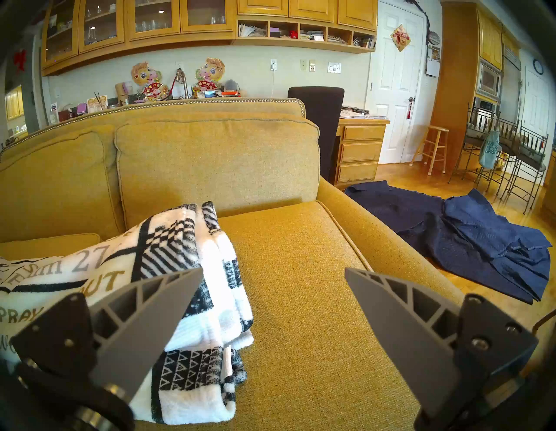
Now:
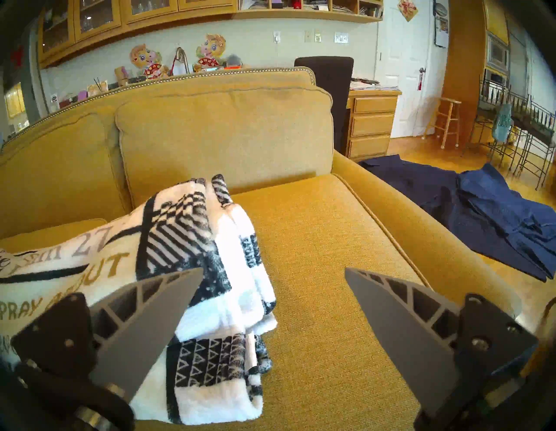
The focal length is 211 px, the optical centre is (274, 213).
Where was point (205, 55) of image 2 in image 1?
[204, 78]
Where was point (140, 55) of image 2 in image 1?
[141, 73]
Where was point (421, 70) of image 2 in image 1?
[410, 100]
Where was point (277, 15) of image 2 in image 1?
[274, 44]
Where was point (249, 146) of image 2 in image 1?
[240, 172]
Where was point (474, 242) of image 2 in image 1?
[458, 266]
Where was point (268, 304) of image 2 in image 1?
[246, 322]
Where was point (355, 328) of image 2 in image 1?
[324, 346]
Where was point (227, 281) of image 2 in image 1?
[209, 299]
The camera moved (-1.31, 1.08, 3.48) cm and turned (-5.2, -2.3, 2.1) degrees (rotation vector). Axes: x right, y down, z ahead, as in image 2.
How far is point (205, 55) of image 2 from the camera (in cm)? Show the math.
Match in image 1: (204, 78)
Lens distortion: too large to triangulate
Depth ≈ 170.9 cm
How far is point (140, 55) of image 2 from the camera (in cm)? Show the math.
Match in image 1: (141, 73)
Lens distortion: too large to triangulate
Depth ≈ 155.0 cm
